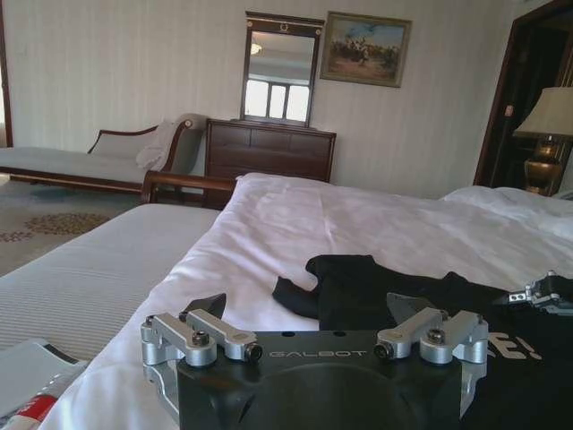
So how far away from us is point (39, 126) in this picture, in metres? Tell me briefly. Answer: The distance between the lens and point (39, 126) is 3.632 metres.
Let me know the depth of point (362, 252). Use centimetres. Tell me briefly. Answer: From the viewpoint of this photo, point (362, 252) is 76.1 centimetres away.
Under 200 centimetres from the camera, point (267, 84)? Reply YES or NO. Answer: NO
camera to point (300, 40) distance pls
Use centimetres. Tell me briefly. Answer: From the lens, point (300, 40) is about 335.9 centimetres away.
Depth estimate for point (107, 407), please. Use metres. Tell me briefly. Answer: The range from the camera to point (107, 407) is 0.299 metres.
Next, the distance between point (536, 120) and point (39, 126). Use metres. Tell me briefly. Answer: The distance of point (536, 120) from point (39, 126) is about 4.423 metres.
